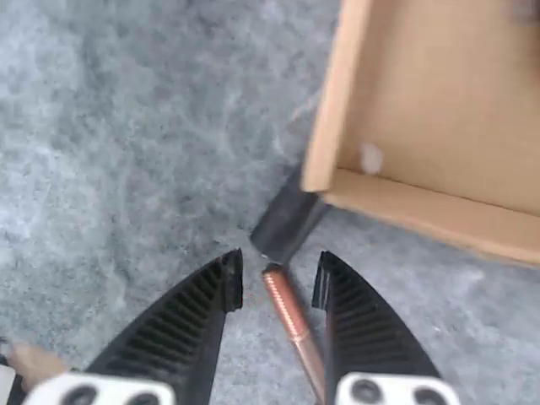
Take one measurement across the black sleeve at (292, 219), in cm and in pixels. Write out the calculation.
True span ≈ 1.9 cm
Endpoints: (271, 202), (309, 233)
Span in pixels = √((309 - 271)² + (233 - 202)²) = 49 px
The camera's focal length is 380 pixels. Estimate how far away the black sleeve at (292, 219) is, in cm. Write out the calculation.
Depth = focal length × true span / span in pixels = 380 × 1.9 / 49 = 14.7 cm
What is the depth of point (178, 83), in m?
0.145
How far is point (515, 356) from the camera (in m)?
0.158
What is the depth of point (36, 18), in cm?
14.6
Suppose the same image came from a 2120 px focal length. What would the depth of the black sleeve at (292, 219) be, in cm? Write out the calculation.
Depth = focal length × true span / span in pixels = 2120 × 1.9 / 49 = 82.2 cm
